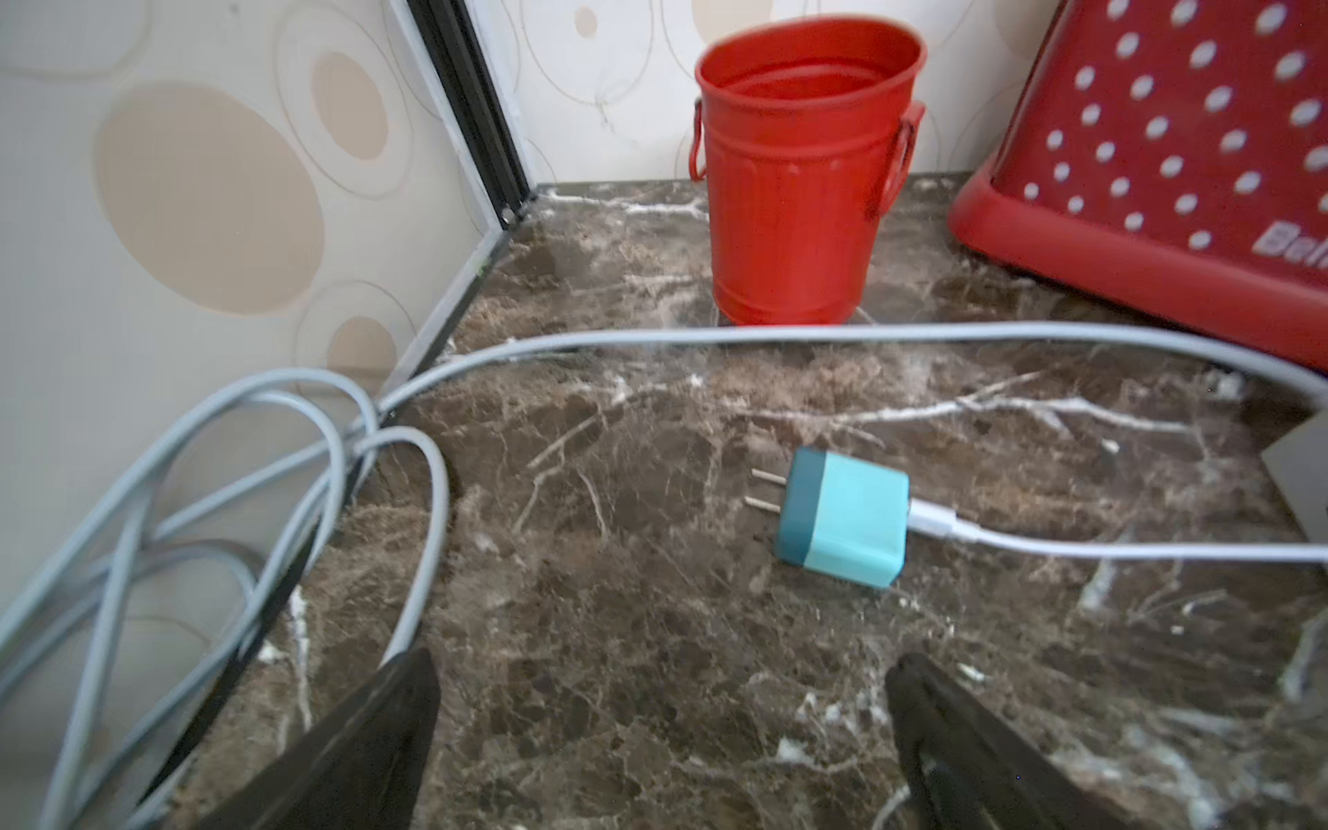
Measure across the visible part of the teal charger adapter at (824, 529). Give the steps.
True span ≈ 4.5 cm
Opposite edges: (814, 570), (844, 456)
Span in the image = √((844 − 814)² + (570 − 456)²) = 118 px
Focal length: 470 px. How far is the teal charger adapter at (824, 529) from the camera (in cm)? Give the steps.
Depth = focal length × true span / span in the image = 470 × 4.5 / 118 = 17.9 cm
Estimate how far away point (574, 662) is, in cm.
18.5
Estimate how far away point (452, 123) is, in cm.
39.5
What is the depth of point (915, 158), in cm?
37.0
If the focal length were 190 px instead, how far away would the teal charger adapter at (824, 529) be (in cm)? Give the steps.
Depth = focal length × true span / span in the image = 190 × 4.5 / 118 = 7.2 cm
